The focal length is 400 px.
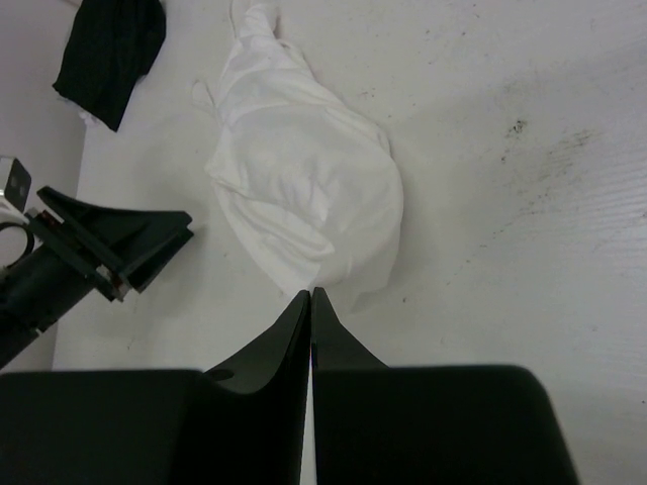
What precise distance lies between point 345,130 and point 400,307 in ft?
0.416

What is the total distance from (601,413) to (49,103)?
0.909m

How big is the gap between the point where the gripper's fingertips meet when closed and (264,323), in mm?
186

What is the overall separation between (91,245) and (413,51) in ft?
0.954

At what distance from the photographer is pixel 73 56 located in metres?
0.614

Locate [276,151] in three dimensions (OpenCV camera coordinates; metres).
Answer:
(-0.040, -0.077, 0.323)

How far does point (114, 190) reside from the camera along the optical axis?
578mm

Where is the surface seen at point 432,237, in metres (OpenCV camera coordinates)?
(0.064, -0.005, 0.238)

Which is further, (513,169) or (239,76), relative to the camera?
(239,76)

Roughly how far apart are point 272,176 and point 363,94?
9.4cm

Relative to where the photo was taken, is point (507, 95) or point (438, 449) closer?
point (438, 449)

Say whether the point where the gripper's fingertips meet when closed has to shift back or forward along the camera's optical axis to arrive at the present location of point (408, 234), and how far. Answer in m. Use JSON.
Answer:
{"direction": "forward", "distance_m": 0.099}

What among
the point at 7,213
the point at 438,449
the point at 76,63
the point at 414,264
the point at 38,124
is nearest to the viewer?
the point at 438,449

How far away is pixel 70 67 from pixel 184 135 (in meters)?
0.323

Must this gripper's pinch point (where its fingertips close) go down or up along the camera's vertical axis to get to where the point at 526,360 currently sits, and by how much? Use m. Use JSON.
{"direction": "down", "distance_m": 0.037}

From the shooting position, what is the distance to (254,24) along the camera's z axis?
14.37 inches

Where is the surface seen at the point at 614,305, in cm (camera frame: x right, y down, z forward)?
(12.9, 2.7, 17.5)

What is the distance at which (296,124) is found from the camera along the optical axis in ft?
1.023

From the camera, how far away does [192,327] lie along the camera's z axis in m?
0.393

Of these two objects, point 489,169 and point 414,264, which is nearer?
point 489,169

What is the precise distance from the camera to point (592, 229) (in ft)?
0.607

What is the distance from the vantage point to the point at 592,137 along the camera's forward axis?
19.0 cm

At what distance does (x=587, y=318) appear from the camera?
0.594 feet

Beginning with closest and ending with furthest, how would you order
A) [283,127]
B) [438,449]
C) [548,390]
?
[438,449] < [548,390] < [283,127]

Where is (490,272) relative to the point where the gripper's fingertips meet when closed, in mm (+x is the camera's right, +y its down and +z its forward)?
(94, -5, 64)

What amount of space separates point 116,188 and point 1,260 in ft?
0.882

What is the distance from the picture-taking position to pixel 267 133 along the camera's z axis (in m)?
0.335
